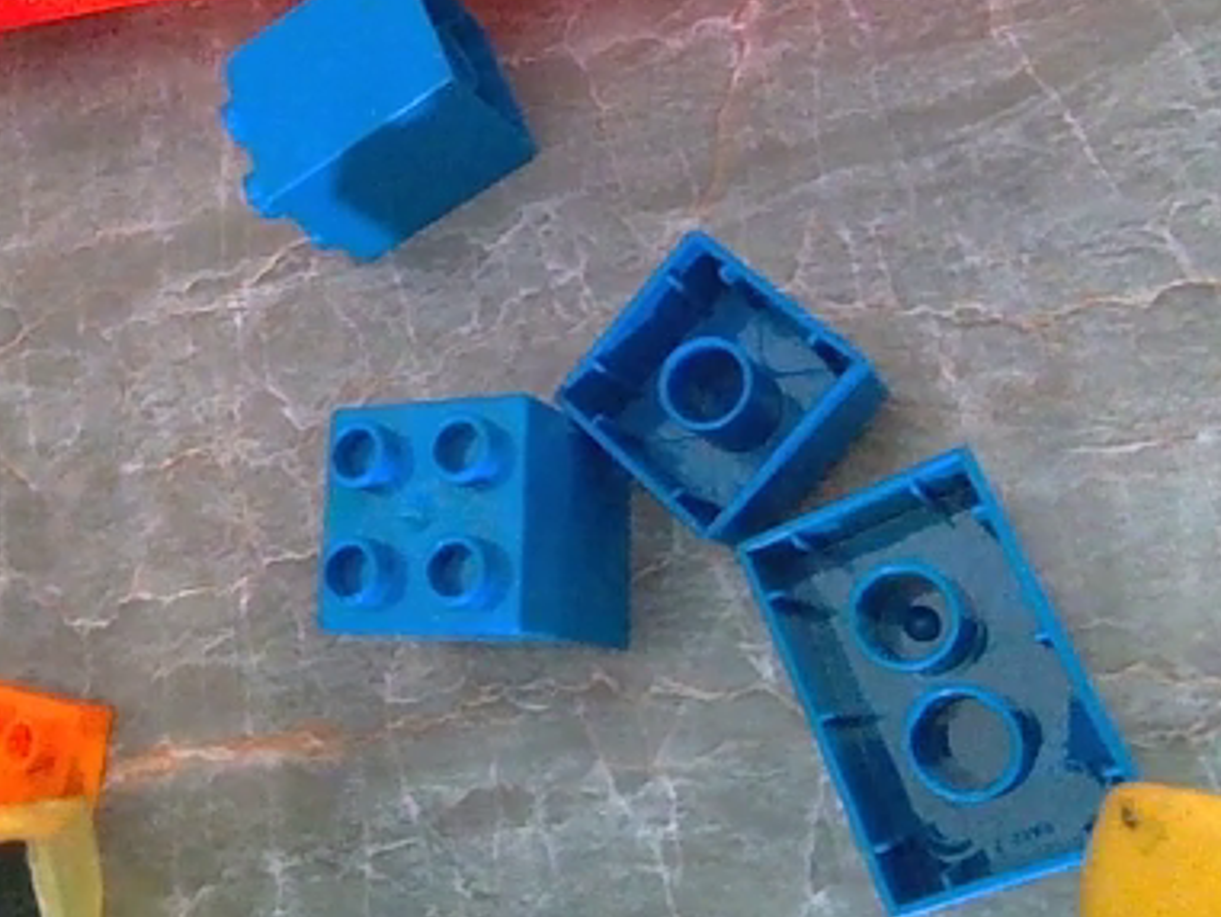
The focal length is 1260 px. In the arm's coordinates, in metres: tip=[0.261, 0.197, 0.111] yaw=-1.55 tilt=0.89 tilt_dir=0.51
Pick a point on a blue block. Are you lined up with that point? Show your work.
Blue block: pixel (370, 110)
Where the gripper would land if lowered vertically: (806, 808)
Error right in the image ≈ -0.051 m
Error up in the image ≈ 0.105 m
Image right, in the arm's axes = (cos(yaw), sin(yaw)) = (cos(-1.55), sin(-1.55)) = (0.021, -1.000)
Image up, in the arm's axes = (-sin(yaw), cos(yaw)) = (1.000, 0.021)
Move = error right × image right + error up × image up = -0.051 × (0.021, -1.000) + 0.105 × (1.000, 0.021) = (0.104, 0.053) m
Goal = tip + move = (0.261, 0.197) + (0.104, 0.053) = (0.365, 0.250) m
Length of the move = √(0.104² + 0.053²) = 0.117 m
Lined up (within 0.02 m)? 0.117 ≥ 0.02, so no
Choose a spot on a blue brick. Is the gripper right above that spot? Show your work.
Blue brick: pixel (479, 521)
Where the gripper would land if lowered vertically: (806, 808)
Error right in the image ≈ -0.030 m
Error up in the image ≈ 0.037 m
Image right, in the arm's axes = (cos(yaw), sin(yaw)) = (cos(-1.55), sin(-1.55)) = (0.021, -1.000)
Image up, in the arm's axes = (-sin(yaw), cos(yaw)) = (1.000, 0.021)
Move = error right × image right + error up × image up = -0.030 × (0.021, -1.000) + 0.037 × (1.000, 0.021) = (0.036, 0.031) m
Goal = tip + move = (0.261, 0.197) + (0.036, 0.031) = (0.297, 0.228) m
Length of the move = √(0.036² + 0.031²) = 0.048 m
Lined up (within 0.02 m)? 0.048 ≥ 0.02, so no
